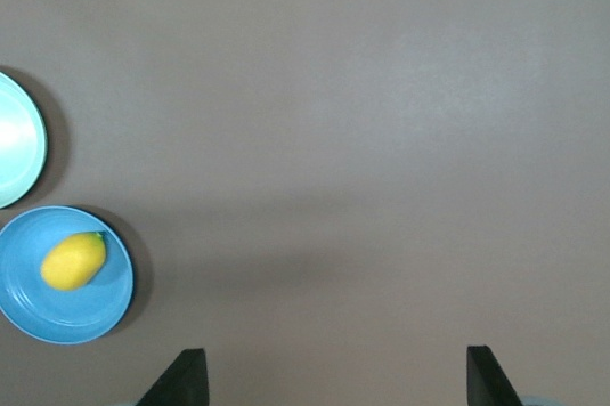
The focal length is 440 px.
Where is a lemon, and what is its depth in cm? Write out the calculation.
Location: (73, 259)
Edges: (58, 243), (93, 278)
Apparent size = sqrt((93 - 58)^2 + (278 - 243)^2) = 49 px
Physical size ≈ 6.3 cm
Distance = focal length * physical size / apparent size = 440 * 6.3 / 49 = 56.6 cm
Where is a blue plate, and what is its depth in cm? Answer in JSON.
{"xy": [97, 310], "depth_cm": 63.4}
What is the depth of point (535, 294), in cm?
63.7
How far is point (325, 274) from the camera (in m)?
0.63
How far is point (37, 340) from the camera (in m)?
0.65
